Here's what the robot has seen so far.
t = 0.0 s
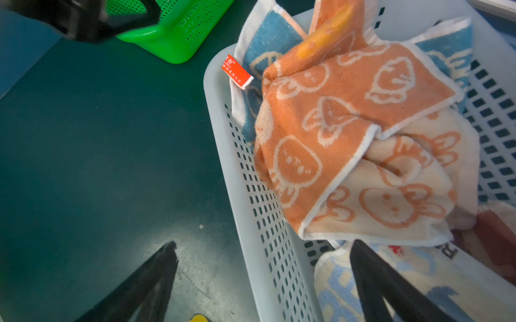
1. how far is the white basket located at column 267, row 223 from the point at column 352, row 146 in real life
roughly 4.1 inches
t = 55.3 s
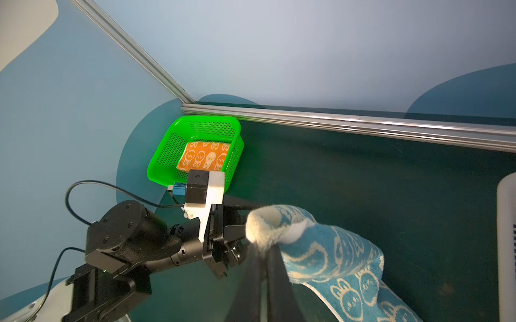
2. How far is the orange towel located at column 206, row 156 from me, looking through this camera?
roughly 27.1 inches
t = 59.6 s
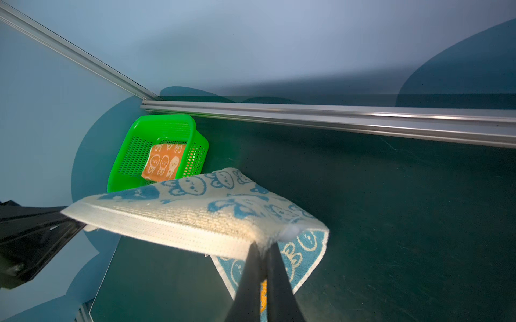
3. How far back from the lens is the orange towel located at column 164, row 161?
roughly 24.0 inches
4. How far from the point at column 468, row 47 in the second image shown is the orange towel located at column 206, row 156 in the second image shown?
roughly 26.9 inches
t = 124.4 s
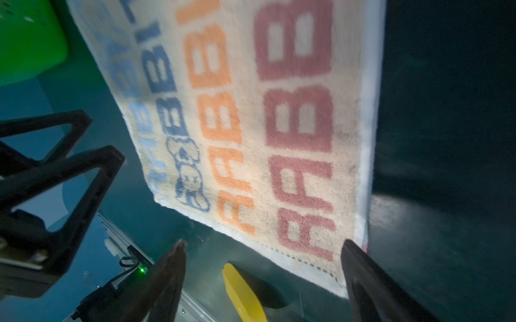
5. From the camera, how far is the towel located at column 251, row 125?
roughly 4.9 inches
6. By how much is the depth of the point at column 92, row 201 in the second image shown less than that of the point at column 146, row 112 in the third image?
4.5 inches
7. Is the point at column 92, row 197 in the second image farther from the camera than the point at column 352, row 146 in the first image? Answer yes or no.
yes
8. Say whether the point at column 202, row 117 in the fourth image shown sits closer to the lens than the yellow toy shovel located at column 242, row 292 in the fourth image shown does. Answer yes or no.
yes
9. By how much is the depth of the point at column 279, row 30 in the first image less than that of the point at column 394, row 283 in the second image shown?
5.9 inches
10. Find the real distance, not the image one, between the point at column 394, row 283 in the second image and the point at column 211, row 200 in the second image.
roughly 14.8 inches
